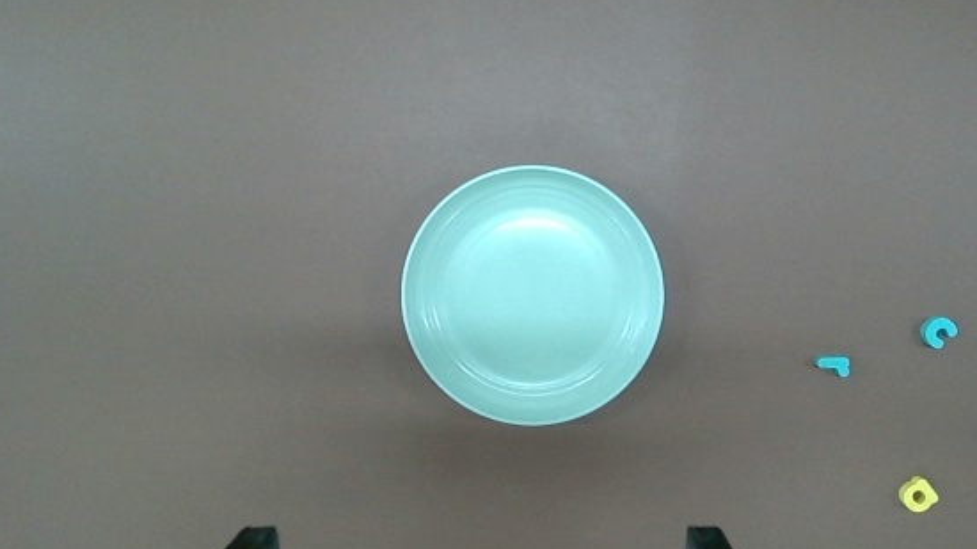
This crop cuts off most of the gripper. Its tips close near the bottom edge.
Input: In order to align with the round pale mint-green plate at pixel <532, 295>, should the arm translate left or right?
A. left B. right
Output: B
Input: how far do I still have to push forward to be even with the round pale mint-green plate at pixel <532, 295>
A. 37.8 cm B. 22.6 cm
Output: A
